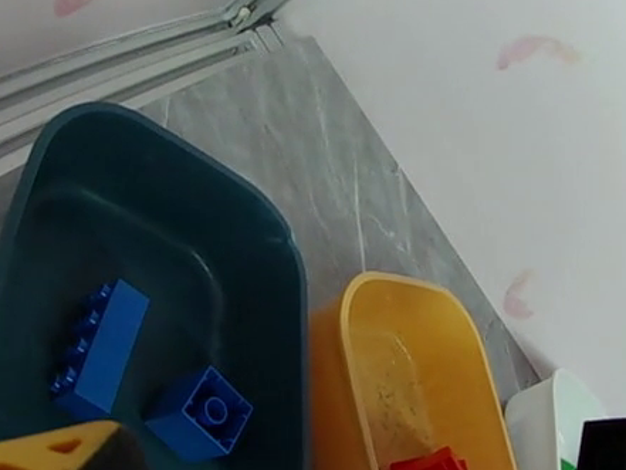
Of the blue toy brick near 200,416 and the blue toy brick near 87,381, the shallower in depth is the blue toy brick near 87,381.
